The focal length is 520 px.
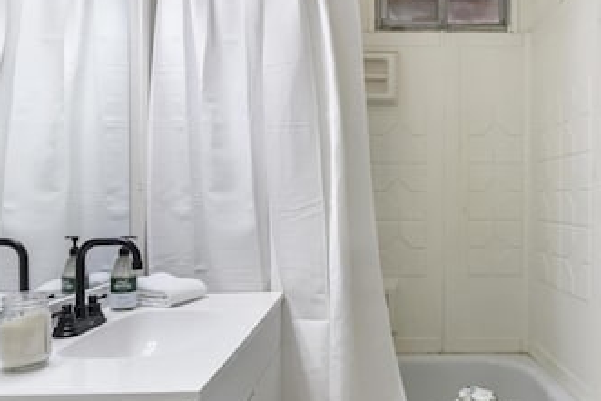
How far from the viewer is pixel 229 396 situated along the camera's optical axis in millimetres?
1125

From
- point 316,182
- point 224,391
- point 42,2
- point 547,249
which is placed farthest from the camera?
point 547,249

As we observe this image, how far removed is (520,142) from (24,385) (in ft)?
7.39

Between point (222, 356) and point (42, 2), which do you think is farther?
point (42, 2)

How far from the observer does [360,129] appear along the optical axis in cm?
185

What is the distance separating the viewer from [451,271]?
2.53 m

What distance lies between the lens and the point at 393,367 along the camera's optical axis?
1798 millimetres

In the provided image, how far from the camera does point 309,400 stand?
1735mm

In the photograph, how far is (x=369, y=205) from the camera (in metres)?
1.84

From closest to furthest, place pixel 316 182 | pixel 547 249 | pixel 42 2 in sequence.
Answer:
pixel 42 2
pixel 316 182
pixel 547 249

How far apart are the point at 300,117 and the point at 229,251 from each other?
529 millimetres

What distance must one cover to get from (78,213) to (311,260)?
714 millimetres

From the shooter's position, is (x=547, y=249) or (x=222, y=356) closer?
(x=222, y=356)

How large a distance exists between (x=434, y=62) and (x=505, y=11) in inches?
17.9

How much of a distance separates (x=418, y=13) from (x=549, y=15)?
0.65 m

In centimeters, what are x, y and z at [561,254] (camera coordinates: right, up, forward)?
(112, -23, 205)

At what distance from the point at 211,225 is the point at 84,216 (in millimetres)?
394

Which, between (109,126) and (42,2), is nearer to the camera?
(42,2)

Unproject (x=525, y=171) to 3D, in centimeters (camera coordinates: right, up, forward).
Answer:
(113, 15, 246)

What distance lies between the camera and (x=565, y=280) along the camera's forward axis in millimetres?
2015

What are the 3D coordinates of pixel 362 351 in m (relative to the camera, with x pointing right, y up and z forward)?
(0.23, -0.53, 1.80)

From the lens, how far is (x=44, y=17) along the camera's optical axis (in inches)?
58.0

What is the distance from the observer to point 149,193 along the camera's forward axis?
1.91 m
